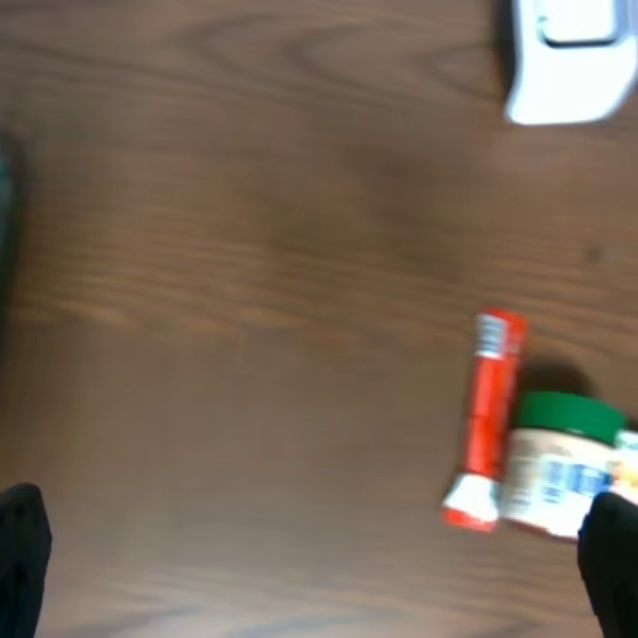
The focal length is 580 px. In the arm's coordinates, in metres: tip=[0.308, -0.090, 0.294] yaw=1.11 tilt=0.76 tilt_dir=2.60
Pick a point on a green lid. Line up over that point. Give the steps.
Green lid: pixel (553, 410)
Spot straight below the gripper: (287, 504)
Error right in the image ≈ 0.163 m
Error up in the image ≈ 0.057 m
Image right, in the arm's axes = (cos(yaw), sin(yaw)) = (cos(1.11), sin(1.11)) = (0.445, 0.896)
Image up, in the arm's axes = (-sin(yaw), cos(yaw)) = (-0.896, 0.445)
Move = error right * image right + error up * image up = 0.163 * (0.445, 0.896) + 0.057 * (-0.896, 0.445) = (0.021, 0.171) m
Goal = tip + move = (0.308, -0.090) + (0.021, 0.171) = (0.329, 0.081) m
Distance to move = sqrt(0.021^2 + 0.171^2) = 0.172 m
Lined up before the move (within 0.02 m)? 0.172 >= 0.02, so no
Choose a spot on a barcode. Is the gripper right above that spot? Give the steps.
Barcode: pixel (490, 325)
Spot straight below the gripper: (287, 504)
Error right in the image ≈ 0.144 m
Error up in the image ≈ 0.125 m
Image right, in the arm's axes = (cos(yaw), sin(yaw)) = (cos(1.11), sin(1.11)) = (0.445, 0.896)
Image up, in the arm's axes = (-sin(yaw), cos(yaw)) = (-0.896, 0.445)
Move = error right * image right + error up * image up = 0.144 * (0.445, 0.896) + 0.125 * (-0.896, 0.445) = (-0.048, 0.185) m
Goal = tip + move = (0.308, -0.090) + (-0.048, 0.185) = (0.260, 0.095) m
Distance to move = sqrt((-0.048)^2 + 0.185^2) = 0.191 m
Lined up (within 0.02 m)? 0.191 >= 0.02, so no
